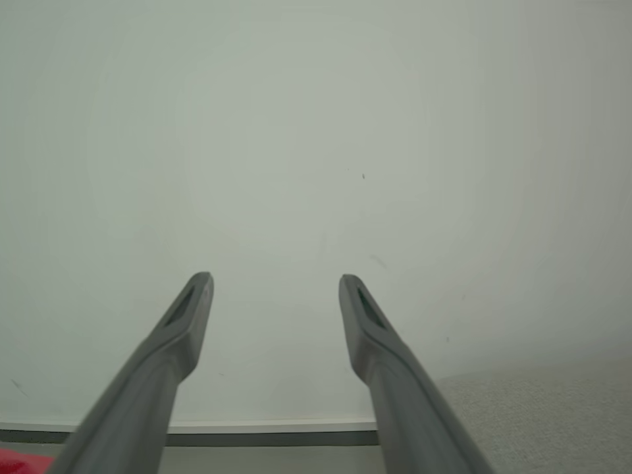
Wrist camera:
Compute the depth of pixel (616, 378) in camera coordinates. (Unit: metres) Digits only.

0.367

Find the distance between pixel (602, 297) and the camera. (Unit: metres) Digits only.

0.651

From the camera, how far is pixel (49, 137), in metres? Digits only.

0.581

